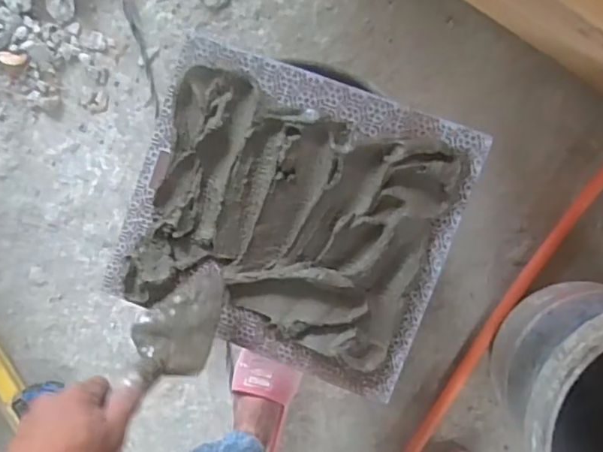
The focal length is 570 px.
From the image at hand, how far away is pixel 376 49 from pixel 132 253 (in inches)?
20.61

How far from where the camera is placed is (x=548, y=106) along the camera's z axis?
35.24 inches

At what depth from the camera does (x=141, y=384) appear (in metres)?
0.478

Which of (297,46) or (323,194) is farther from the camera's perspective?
(297,46)

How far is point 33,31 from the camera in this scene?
0.936 metres

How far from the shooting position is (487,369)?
89.9 cm

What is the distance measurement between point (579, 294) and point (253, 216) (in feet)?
1.519

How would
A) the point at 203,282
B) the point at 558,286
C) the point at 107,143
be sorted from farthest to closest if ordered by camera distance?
the point at 107,143 > the point at 558,286 > the point at 203,282

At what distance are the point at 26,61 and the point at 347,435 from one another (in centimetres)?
82.2

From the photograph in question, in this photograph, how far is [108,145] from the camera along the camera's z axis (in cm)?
95.3

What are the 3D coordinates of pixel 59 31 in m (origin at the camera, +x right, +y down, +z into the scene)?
(-0.403, -0.325, 0.938)

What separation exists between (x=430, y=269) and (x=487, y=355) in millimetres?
382

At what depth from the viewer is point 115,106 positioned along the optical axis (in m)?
0.948

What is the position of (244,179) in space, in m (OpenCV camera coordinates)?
(-0.060, -0.049, 0.597)

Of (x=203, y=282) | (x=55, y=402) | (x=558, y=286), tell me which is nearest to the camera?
(x=55, y=402)

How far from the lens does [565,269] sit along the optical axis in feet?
2.913

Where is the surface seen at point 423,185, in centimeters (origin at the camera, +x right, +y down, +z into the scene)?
(12.1, -4.0, 57.2)

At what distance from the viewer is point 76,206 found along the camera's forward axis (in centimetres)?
95.4

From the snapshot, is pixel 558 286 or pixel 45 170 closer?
pixel 558 286

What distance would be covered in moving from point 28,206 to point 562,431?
2.965 ft

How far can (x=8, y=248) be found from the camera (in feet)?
3.181

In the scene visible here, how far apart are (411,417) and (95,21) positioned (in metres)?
0.829

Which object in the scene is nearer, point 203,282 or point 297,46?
point 203,282
